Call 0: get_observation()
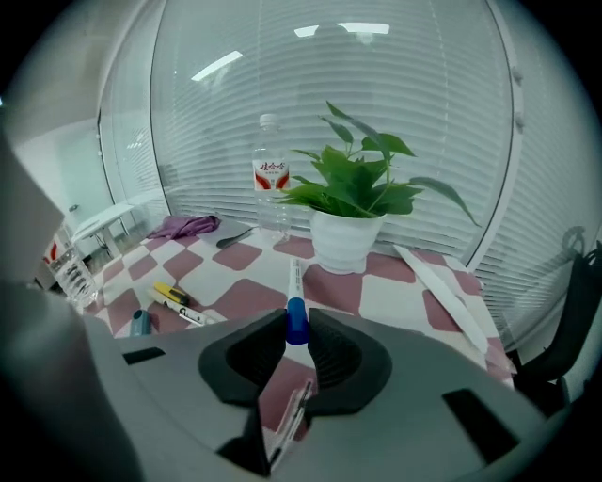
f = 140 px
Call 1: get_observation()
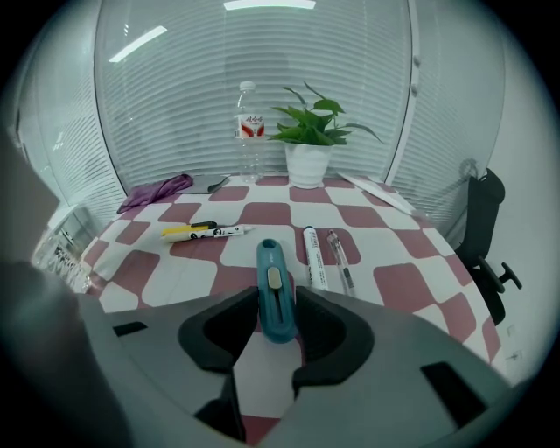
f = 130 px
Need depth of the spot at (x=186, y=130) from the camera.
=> 12.1in
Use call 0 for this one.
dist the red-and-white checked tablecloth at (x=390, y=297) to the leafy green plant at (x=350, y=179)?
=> 6.3in
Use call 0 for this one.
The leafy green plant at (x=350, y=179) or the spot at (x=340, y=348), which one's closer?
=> the spot at (x=340, y=348)
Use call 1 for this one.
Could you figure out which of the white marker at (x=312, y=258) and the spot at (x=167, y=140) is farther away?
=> the spot at (x=167, y=140)
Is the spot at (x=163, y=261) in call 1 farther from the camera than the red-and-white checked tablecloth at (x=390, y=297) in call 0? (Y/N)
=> N
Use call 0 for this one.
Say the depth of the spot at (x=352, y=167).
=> 5.4in
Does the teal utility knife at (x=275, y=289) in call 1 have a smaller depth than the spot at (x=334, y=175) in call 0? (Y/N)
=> Y
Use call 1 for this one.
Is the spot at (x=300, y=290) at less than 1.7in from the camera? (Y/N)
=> N
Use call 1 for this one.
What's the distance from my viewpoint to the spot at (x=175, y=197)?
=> 11.0in
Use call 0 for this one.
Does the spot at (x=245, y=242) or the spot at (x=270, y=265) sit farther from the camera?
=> the spot at (x=245, y=242)
